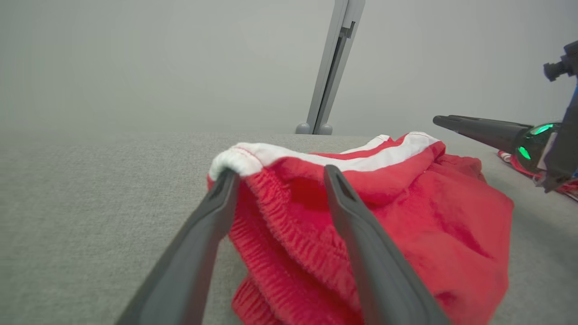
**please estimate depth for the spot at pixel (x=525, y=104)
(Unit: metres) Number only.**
0.772

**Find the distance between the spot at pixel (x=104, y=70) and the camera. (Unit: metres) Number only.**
0.464

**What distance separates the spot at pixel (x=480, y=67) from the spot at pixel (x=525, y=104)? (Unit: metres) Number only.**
0.324

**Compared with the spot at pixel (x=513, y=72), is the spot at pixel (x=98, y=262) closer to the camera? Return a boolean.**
True

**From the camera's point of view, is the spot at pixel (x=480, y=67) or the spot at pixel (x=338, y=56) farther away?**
spot at pixel (x=480, y=67)

